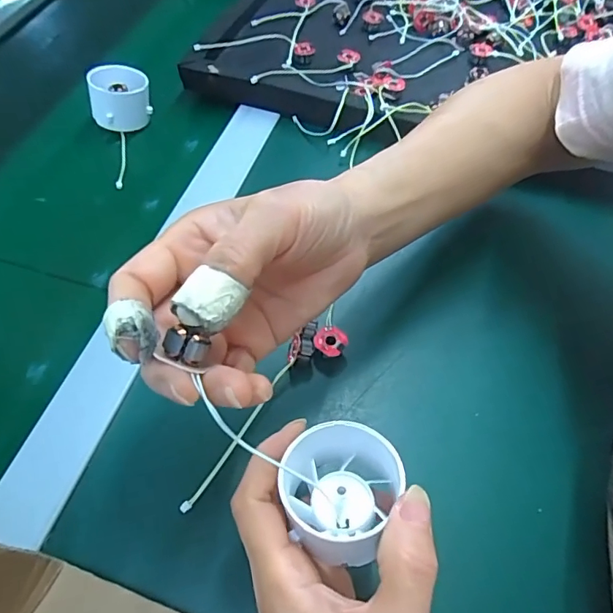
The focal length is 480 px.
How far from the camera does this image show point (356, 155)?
0.42 metres

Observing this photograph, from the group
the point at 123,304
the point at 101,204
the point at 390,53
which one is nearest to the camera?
the point at 123,304

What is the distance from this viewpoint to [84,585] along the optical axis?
21.9 cm

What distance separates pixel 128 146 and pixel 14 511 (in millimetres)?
311

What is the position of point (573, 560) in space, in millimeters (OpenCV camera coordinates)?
(135, 131, 250)

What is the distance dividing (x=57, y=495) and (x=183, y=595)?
0.09 m

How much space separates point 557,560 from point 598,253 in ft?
0.79

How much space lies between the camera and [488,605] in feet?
0.76

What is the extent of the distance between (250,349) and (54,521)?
0.15m

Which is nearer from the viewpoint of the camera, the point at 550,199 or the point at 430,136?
the point at 430,136

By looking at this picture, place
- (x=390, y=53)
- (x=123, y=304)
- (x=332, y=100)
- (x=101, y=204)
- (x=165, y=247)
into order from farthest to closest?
(x=390, y=53) > (x=332, y=100) > (x=101, y=204) > (x=165, y=247) > (x=123, y=304)

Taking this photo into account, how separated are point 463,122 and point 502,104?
0.03 m

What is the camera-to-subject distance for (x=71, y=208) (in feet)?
1.28

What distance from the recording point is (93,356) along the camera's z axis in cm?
29.6

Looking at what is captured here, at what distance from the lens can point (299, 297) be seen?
217mm

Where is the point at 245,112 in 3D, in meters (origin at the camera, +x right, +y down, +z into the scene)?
(-0.059, -0.175, 0.447)

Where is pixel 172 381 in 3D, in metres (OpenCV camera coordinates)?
(-0.045, 0.025, 0.155)

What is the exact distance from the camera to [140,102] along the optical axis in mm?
421

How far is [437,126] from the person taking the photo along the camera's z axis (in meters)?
0.28

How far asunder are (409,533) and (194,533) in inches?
5.00

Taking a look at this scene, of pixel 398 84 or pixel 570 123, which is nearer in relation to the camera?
pixel 570 123

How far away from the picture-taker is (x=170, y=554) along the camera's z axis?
23.7 cm

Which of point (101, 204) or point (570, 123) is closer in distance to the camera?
point (570, 123)
